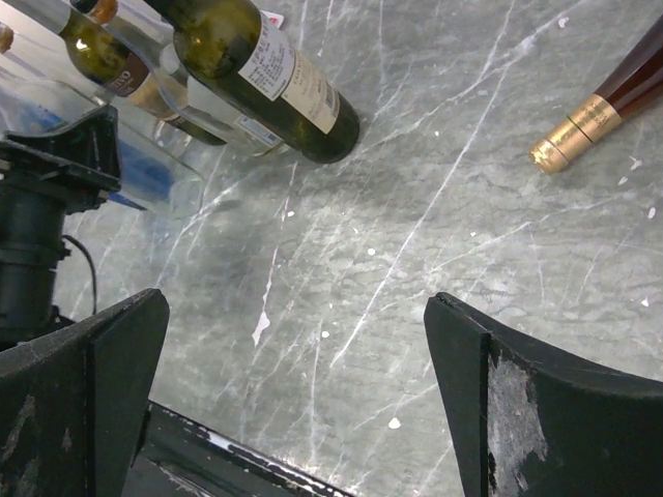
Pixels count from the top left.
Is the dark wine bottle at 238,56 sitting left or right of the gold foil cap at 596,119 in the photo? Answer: Left.
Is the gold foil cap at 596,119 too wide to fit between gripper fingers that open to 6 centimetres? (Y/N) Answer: N.
